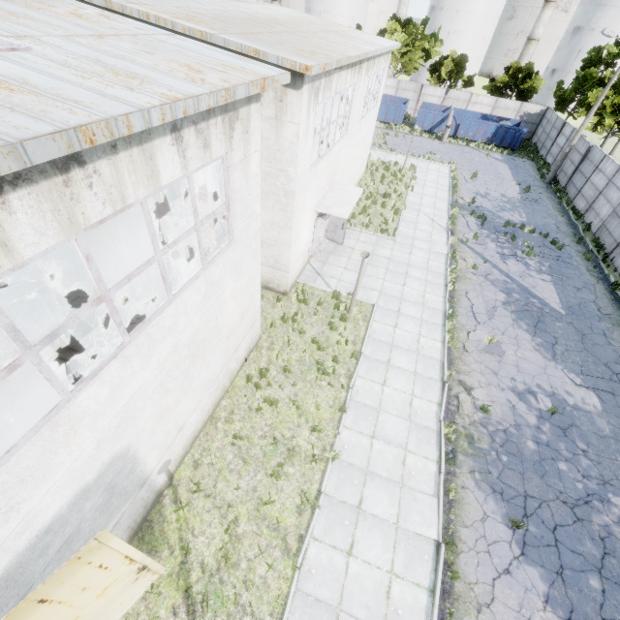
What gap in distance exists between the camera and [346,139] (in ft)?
49.7

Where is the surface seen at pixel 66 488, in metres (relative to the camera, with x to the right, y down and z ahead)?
(-3.65, 2.68, 4.64)

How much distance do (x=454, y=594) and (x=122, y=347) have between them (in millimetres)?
8845

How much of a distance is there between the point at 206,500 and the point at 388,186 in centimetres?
2287

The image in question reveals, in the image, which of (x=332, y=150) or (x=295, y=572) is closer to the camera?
(x=295, y=572)

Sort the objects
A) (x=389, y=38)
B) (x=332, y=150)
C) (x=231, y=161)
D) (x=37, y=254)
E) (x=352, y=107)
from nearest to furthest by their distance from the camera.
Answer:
(x=37, y=254) → (x=231, y=161) → (x=332, y=150) → (x=352, y=107) → (x=389, y=38)

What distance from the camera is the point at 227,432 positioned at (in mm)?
8477

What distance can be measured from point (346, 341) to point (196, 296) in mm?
6707

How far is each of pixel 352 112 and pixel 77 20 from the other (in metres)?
11.6

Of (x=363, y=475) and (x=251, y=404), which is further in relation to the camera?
(x=251, y=404)

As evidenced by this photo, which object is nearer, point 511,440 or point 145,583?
point 145,583

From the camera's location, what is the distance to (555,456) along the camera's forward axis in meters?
9.66

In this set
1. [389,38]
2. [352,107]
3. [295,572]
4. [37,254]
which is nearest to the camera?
[37,254]

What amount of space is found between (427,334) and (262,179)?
28.8 feet

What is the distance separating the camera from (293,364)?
11.1 metres

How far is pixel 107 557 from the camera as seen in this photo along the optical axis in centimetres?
450

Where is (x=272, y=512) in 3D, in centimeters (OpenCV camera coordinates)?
(-94, 510, 779)

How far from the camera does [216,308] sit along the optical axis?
7.51 metres

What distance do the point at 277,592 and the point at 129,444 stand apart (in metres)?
4.49

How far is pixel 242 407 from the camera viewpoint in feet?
31.8

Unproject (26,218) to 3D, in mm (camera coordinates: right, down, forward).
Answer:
(-2778, -897, 3039)

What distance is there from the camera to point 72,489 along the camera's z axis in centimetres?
477

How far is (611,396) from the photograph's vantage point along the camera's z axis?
38.0ft
